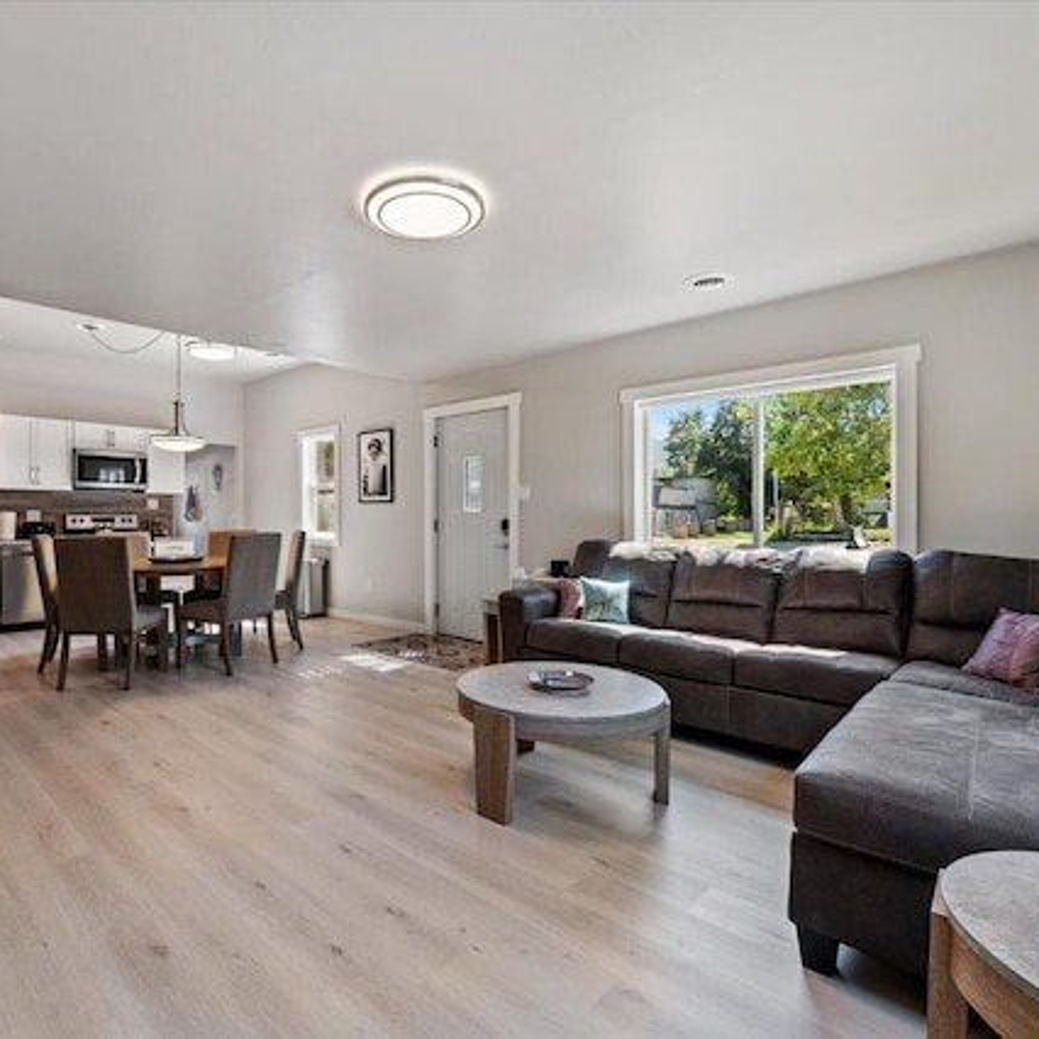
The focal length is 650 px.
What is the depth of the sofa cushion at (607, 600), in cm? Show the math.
Endpoints: (580, 600), (629, 600)
Real span: about 29.2 cm
Span in the image = 629 - 580 = 49 px
Depth = focal length * real span / span in the image = 650 * 29.2 / 49 = 387.3 cm
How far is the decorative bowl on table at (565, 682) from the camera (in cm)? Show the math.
Endpoints: (528, 680), (594, 680)
Real span: about 26.7 cm
Span in the image = 594 - 528 = 66 px
Depth = focal length * real span / span in the image = 650 * 26.7 / 66 = 263.0 cm
